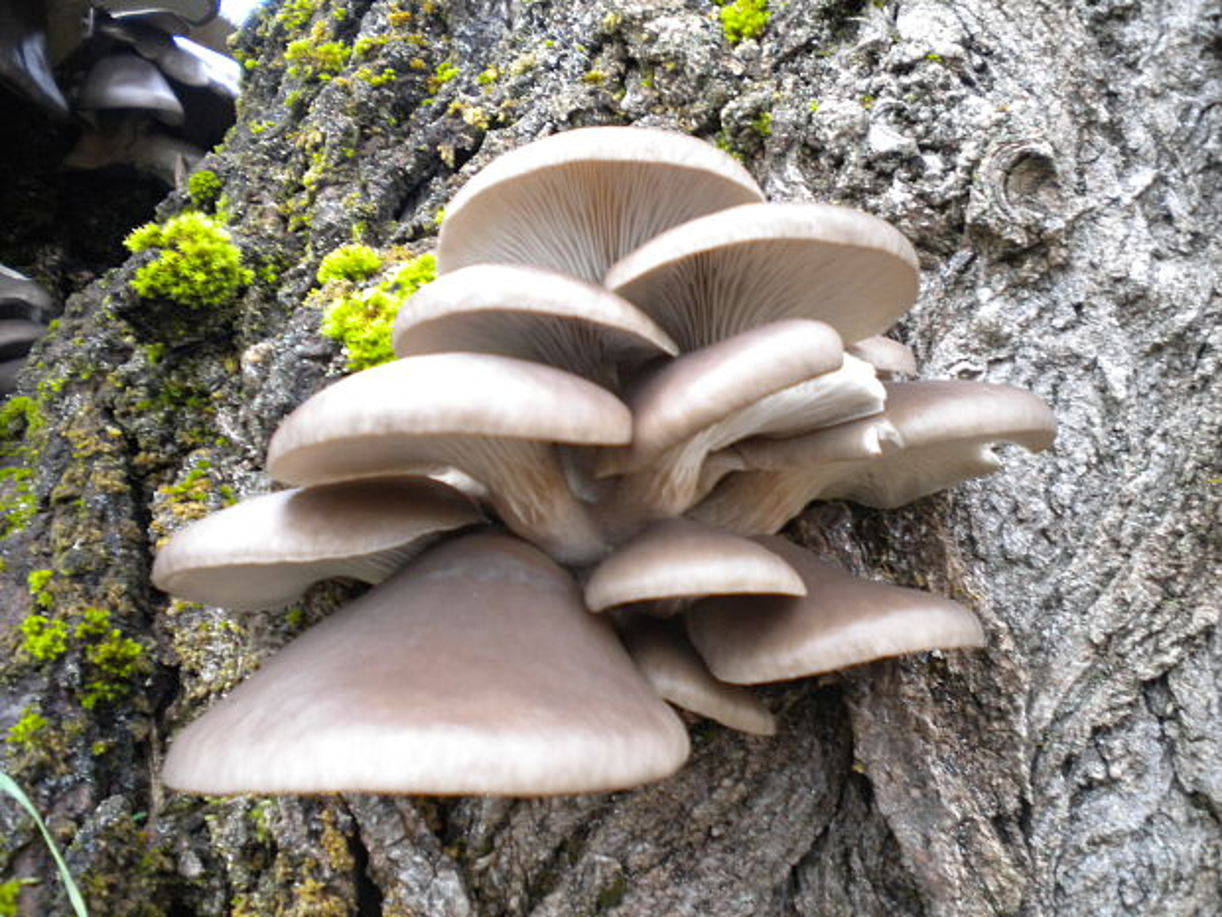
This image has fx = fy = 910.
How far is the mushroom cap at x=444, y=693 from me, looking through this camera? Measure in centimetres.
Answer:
Estimated at 18.6 centimetres.
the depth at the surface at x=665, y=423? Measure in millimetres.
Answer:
The depth is 206 millimetres.
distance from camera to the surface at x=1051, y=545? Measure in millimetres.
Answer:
Approximately 279 millimetres.
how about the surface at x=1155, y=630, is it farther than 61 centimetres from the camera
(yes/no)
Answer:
No.
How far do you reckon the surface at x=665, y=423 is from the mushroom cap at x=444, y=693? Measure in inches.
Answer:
Roughly 3.0 inches in a straight line.
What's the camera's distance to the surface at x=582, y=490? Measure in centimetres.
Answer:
It's roughly 26.3 centimetres from the lens.
